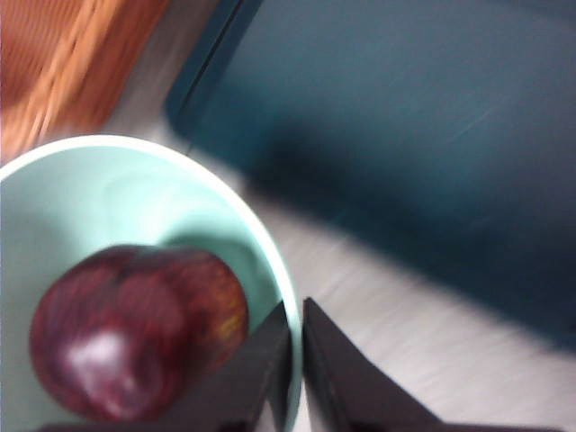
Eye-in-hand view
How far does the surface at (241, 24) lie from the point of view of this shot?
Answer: I'd estimate 25 cm.
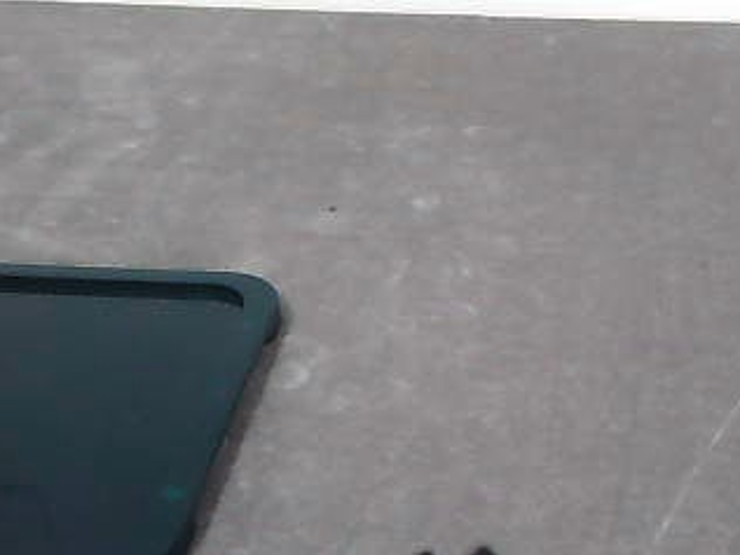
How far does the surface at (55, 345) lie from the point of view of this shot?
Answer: I'd estimate 38 cm.
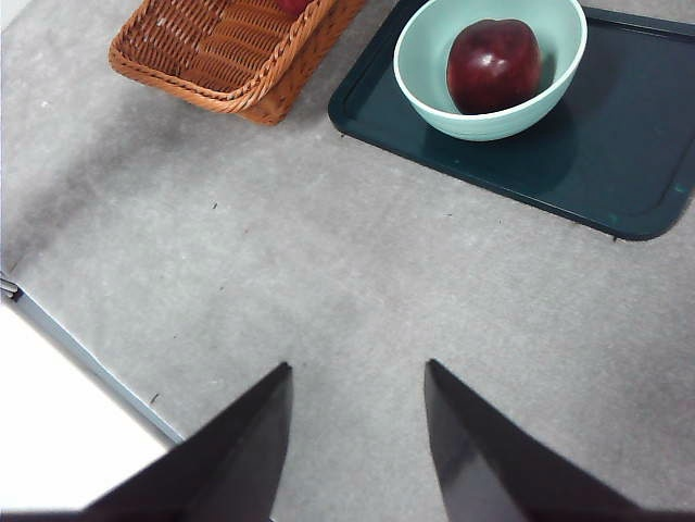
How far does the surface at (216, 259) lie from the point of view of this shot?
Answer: I'd estimate 39 cm.
